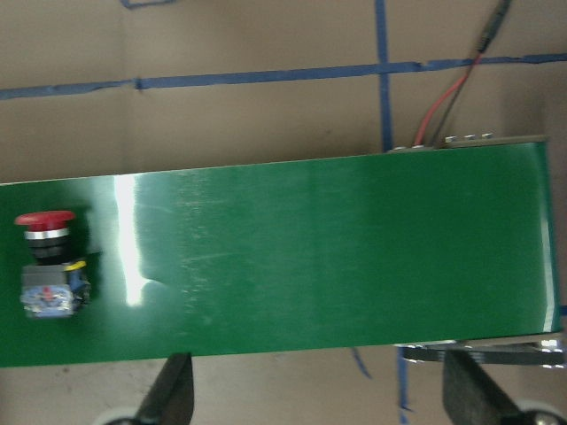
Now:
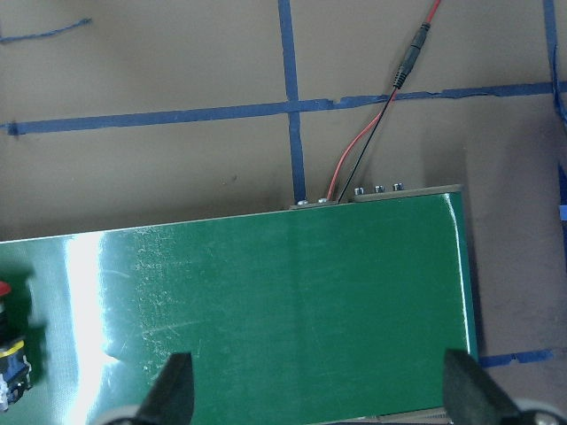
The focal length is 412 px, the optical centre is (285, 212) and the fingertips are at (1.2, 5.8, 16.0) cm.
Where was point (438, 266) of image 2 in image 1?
[519, 210]
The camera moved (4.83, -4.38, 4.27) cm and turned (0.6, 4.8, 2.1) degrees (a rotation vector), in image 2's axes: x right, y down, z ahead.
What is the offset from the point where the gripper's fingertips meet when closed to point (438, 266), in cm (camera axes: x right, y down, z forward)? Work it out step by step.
In image 1: (519, 210)
Lens distortion: small
With the camera's turn undone = (519, 210) rotated by (-0.6, -4.8, -2.1) degrees = (475, 207)
Parallax in y = 207 - 266 = -59 px
Pixels from centre = 207 - 212 = -5 px
Depth = (focal length * move down - pixels from centre * move ahead) / parallax = (412 * (-4.38) - (-5) * 4.27) / (-59) = (-1804.56 - (-21.35)) / (-59) = -1783.21 / (-59) = 30.2 cm
Right of the camera = (x - centre x) * depth / focal length = (438 - 285) * 30.2 / 412 = 11.2 cm
Down from the camera = (y - centre y) * depth / focal length = (266 - 212) * 30.2 / 412 = 4.0 cm
Offset = (right, down, depth) - fingertips = (11.2, 4.0, 30.2) - (1.2, 5.8, 16.0) = (10.0, -1.8, 14.2) cm
Between the fingers? no
